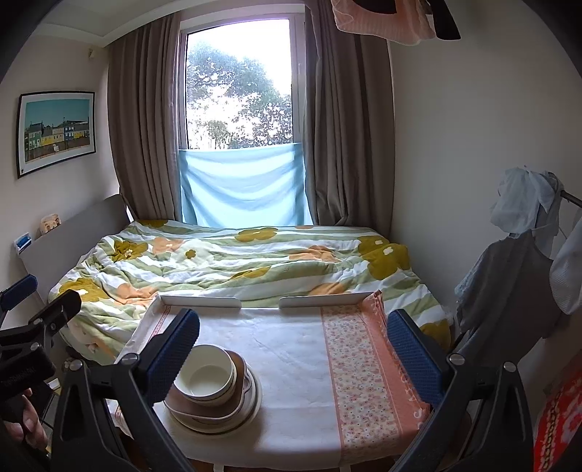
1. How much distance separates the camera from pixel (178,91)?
Around 1.15 meters.
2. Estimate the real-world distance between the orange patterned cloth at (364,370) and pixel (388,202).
Around 1.38 meters.
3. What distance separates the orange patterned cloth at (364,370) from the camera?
Around 0.40 meters.
